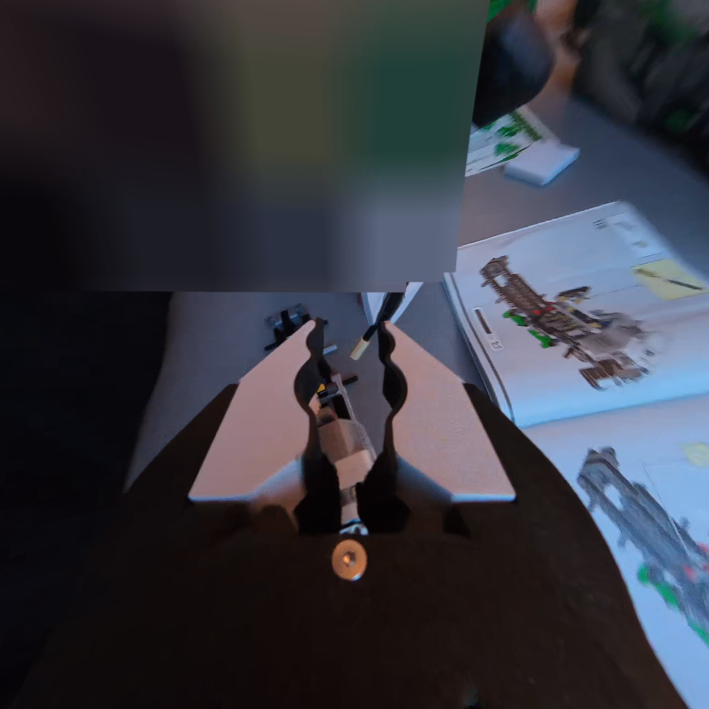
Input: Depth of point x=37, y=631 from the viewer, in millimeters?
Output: 203
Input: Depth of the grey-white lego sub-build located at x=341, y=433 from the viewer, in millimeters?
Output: 194
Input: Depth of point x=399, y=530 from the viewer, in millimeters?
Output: 205
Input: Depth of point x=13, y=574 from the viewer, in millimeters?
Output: 195
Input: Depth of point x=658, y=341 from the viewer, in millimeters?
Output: 201
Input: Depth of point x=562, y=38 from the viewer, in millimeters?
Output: 438
